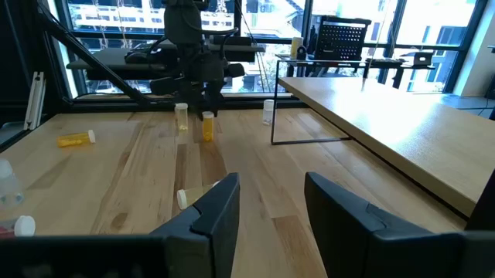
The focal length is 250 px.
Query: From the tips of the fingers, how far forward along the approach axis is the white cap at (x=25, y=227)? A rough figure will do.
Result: Approx. 13 cm.
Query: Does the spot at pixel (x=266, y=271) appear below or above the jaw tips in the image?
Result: In the image, the spot at pixel (x=266, y=271) is below the jaw tips.
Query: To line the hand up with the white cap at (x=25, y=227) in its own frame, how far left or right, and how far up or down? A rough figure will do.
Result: The gripper should go 27 cm left and 14 cm down.
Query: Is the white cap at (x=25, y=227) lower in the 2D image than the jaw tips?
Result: Yes.
